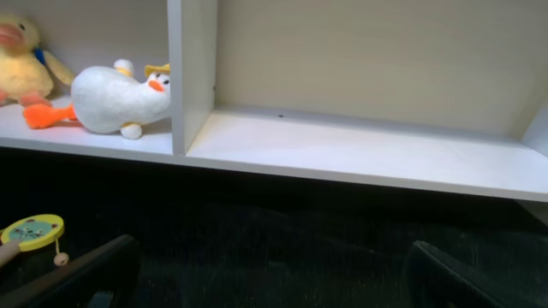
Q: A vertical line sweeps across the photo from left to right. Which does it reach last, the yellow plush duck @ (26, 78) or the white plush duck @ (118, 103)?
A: The white plush duck
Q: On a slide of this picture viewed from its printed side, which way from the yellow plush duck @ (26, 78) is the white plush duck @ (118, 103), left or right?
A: Right
